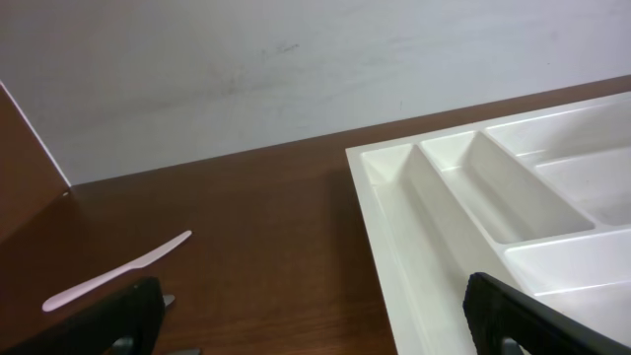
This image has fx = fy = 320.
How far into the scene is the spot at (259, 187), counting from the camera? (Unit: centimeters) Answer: Approximately 49.6 centimeters.
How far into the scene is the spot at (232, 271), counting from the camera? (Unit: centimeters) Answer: Approximately 35.1 centimeters.
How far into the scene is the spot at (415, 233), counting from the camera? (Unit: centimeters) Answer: Approximately 34.1 centimeters.
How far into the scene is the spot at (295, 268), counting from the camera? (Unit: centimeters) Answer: Approximately 33.6 centimeters.
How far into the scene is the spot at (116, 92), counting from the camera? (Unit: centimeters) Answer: Approximately 57.6 centimeters.
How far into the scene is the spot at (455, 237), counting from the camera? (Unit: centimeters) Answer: Approximately 30.0 centimeters.
